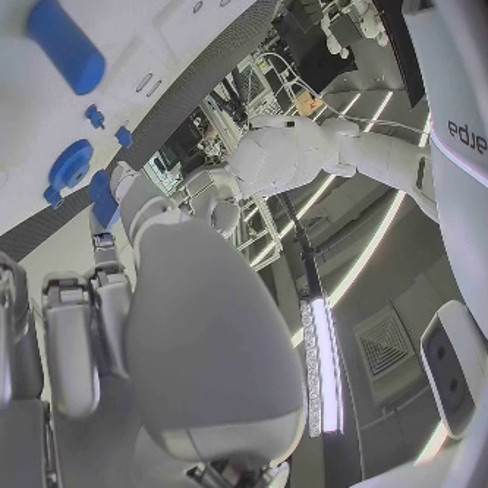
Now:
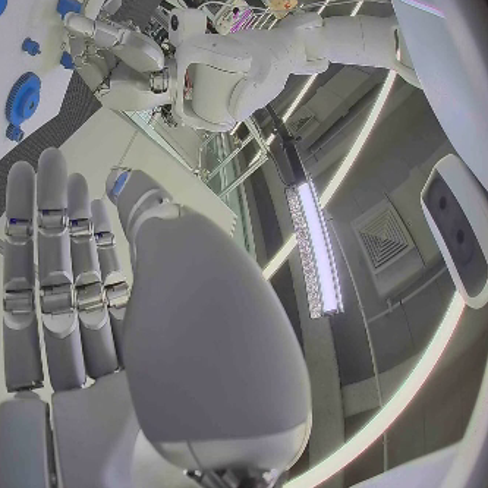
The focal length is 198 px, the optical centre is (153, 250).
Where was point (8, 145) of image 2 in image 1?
[42, 206]
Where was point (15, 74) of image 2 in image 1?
[70, 138]
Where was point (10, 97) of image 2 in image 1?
[59, 161]
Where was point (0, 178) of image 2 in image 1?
[25, 238]
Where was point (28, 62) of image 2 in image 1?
[87, 130]
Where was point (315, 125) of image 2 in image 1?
[326, 225]
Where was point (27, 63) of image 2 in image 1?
[85, 131]
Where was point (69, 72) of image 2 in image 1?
[119, 145]
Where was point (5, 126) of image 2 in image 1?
[44, 188]
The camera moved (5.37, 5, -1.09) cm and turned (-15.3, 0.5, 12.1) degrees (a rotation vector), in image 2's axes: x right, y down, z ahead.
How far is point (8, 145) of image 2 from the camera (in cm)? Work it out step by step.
In image 1: (42, 206)
Lens distortion: too large to triangulate
Depth ≈ 24.1 cm
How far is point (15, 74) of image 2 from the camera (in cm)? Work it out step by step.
In image 1: (70, 138)
Lens distortion: too large to triangulate
Depth ≈ 16.5 cm
